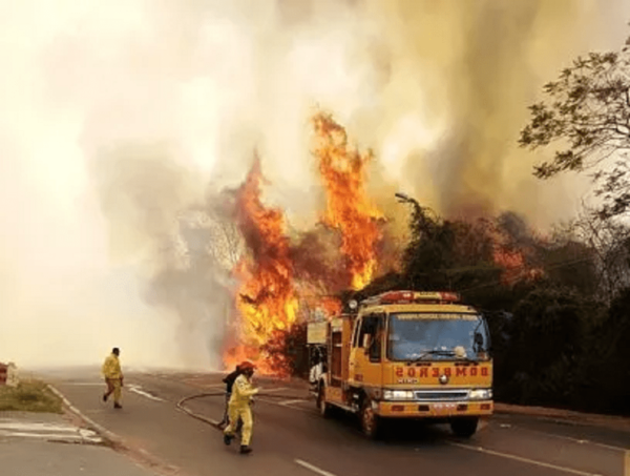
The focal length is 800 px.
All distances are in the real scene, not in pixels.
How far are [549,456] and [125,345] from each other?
6809 cm

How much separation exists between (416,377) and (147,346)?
64179mm

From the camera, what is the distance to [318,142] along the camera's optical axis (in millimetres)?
46594

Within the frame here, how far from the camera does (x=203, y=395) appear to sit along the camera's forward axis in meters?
27.0

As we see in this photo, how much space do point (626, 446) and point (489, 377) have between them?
2.93 m

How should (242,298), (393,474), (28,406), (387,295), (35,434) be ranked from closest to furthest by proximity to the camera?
(393,474) < (35,434) < (387,295) < (28,406) < (242,298)

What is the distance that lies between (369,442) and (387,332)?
2.10m

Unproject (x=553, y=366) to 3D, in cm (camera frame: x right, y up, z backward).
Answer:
(806, -432, -2702)

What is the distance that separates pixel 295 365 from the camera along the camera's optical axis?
4350 cm

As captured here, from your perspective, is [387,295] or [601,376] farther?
[601,376]

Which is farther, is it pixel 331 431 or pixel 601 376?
pixel 601 376

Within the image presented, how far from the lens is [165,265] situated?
2672 inches

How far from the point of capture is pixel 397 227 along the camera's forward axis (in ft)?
155

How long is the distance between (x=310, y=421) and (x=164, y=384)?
16.0 meters

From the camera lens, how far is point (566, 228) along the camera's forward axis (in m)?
46.8

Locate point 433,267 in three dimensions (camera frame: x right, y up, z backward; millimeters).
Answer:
(5103, -1270, -34594)

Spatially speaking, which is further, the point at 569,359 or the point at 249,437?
the point at 569,359

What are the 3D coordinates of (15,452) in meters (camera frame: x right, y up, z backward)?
(-4.15, -2.96, -11.08)

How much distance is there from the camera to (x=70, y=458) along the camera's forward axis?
433 inches

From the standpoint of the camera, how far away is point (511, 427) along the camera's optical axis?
60.8 feet

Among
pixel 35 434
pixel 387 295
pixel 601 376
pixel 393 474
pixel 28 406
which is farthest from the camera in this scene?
pixel 601 376

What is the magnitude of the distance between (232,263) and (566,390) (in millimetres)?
39104

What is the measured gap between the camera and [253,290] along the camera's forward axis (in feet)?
158
